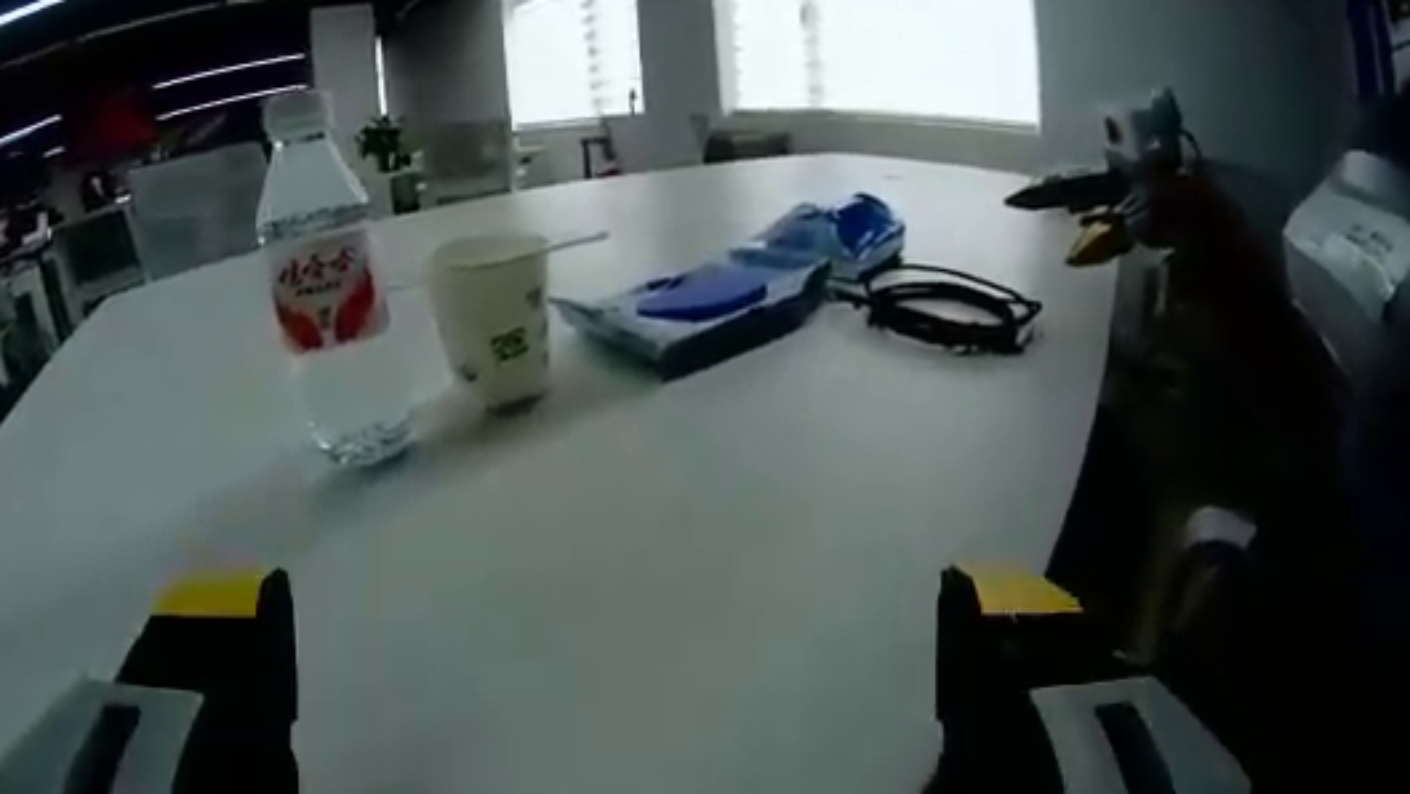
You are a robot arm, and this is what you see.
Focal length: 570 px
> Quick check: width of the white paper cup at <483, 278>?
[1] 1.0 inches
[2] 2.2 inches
2
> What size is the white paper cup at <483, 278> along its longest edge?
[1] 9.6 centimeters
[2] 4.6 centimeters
1
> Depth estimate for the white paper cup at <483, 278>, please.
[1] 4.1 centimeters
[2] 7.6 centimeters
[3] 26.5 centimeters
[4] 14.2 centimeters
3
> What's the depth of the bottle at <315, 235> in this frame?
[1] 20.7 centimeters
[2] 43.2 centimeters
1
